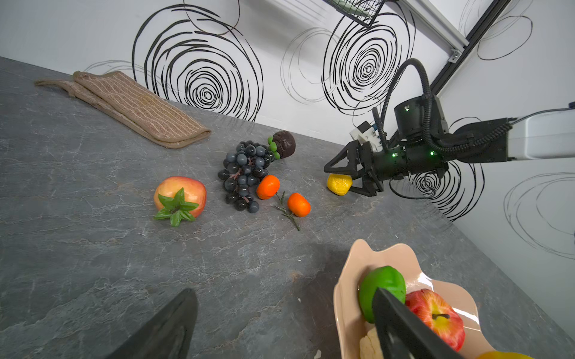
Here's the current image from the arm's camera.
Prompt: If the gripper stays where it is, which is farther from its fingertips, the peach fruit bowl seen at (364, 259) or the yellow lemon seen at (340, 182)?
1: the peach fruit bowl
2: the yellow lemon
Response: 2

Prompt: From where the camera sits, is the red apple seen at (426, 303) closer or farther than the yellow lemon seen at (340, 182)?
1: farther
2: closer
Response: 2

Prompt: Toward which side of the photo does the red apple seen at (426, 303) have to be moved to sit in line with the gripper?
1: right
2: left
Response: 2

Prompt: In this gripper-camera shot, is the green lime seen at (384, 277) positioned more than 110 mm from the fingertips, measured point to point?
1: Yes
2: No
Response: 1

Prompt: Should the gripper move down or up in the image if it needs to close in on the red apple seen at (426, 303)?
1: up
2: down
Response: 2

